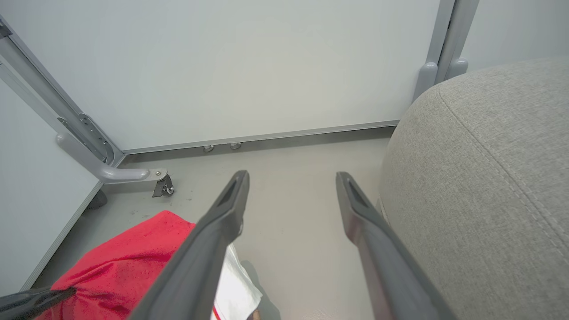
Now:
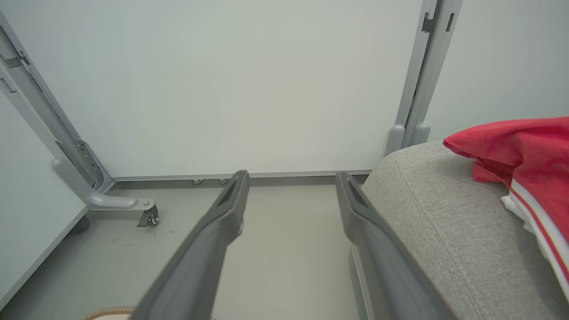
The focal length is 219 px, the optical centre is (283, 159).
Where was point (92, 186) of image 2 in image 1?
[104, 161]
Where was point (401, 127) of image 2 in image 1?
[433, 65]
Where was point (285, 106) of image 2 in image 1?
[295, 52]
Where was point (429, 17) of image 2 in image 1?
out of view
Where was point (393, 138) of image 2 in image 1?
[424, 78]
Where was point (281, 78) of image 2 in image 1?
[287, 15]
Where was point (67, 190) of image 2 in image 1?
[77, 166]
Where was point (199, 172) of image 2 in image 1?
[208, 138]
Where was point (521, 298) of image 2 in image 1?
out of view
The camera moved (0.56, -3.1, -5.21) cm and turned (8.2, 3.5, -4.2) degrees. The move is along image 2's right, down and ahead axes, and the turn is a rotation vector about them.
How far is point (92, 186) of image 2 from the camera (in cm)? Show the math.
Same point in image 1: (104, 161)
Lens distortion: too large to triangulate
Estimated depth ≈ 71.4 cm
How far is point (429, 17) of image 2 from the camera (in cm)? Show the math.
Same point in image 1: out of view, so can't triangulate
Estimated depth ≈ 45.2 cm
